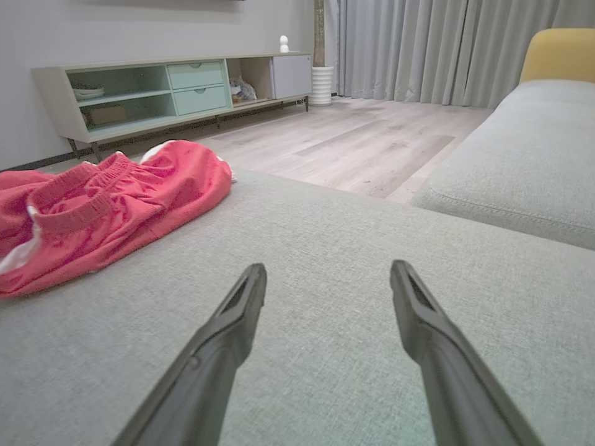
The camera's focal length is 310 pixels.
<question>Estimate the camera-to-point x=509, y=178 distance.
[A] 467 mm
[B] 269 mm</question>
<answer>A</answer>
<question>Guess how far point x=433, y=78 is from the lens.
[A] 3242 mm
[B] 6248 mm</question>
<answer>A</answer>
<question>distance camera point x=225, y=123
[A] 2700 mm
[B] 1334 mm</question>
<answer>A</answer>
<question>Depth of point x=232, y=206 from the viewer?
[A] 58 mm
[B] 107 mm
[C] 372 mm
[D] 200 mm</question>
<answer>C</answer>
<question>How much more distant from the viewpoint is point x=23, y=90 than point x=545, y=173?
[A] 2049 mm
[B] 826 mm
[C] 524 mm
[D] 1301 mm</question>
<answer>D</answer>
